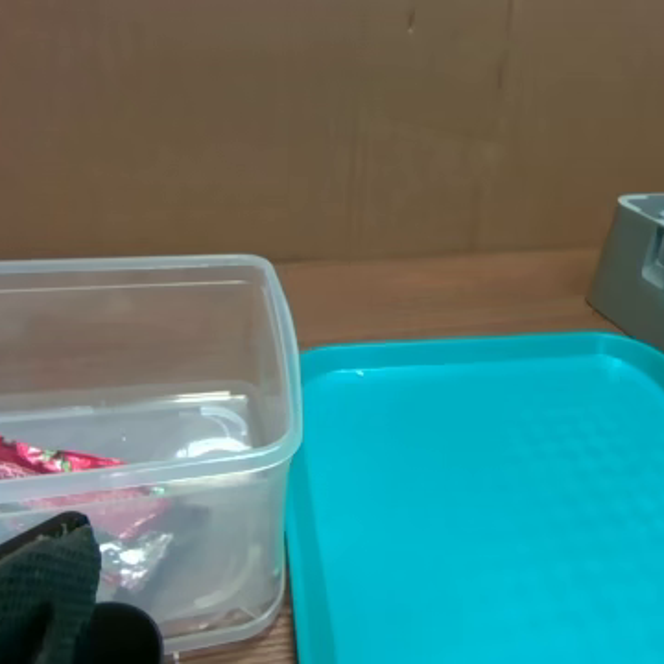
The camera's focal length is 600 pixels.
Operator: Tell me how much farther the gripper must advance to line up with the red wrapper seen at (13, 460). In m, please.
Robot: 0.151
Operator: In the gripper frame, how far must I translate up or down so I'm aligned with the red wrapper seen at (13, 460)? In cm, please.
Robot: 10.2 down
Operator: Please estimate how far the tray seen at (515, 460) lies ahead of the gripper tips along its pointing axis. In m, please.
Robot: 0.228
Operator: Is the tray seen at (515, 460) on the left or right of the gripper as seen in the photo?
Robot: right
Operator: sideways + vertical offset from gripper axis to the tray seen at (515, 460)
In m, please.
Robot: 0.079 right, 0.161 down
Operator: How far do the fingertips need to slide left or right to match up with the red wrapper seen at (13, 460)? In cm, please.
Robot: 17.3 left
